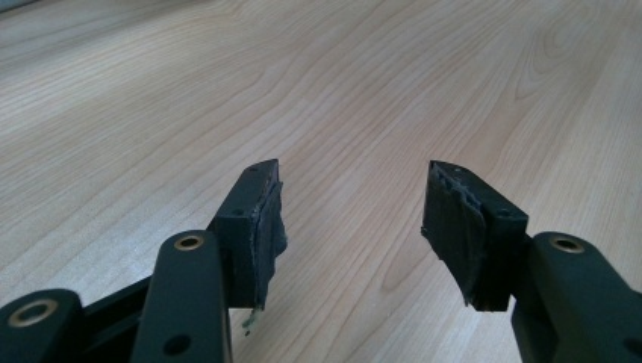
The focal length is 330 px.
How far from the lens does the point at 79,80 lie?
163 mm

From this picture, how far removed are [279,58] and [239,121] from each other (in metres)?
0.055

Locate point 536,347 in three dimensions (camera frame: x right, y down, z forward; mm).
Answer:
(44, 34, 66)

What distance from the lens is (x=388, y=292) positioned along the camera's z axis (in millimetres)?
156

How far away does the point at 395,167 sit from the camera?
0.189 m

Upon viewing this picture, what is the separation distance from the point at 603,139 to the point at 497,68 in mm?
98

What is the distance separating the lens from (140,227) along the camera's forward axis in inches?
5.53

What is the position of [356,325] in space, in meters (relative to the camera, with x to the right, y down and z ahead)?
(0.016, 0.064, 0.146)

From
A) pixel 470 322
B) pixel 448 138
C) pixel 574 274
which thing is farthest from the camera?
pixel 448 138

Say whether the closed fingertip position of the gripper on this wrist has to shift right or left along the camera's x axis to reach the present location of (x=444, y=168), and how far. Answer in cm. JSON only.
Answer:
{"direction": "right", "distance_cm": 2.7}

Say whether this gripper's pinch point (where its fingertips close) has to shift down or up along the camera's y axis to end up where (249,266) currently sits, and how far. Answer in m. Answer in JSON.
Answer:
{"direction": "down", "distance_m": 0.018}

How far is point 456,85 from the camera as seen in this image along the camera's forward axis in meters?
0.234

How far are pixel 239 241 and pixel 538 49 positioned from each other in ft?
1.054

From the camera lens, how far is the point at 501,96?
0.242m

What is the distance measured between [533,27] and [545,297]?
322 millimetres

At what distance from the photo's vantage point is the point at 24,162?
140 millimetres

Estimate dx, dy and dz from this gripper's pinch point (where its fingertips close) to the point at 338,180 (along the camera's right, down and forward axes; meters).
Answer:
(-0.001, -0.002, 0.064)

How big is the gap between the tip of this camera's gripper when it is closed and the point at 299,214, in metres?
0.056

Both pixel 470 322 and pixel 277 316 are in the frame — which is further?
pixel 470 322

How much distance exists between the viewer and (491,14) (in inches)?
11.32

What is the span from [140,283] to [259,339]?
7.9 centimetres

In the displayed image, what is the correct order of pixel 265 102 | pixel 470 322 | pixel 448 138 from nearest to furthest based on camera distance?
pixel 470 322
pixel 265 102
pixel 448 138

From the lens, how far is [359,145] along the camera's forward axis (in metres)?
0.189

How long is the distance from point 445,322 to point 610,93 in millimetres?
270

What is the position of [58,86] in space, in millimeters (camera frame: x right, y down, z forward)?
(-128, -46, 159)

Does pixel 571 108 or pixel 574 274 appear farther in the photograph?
pixel 571 108

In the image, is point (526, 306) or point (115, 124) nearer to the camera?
point (526, 306)
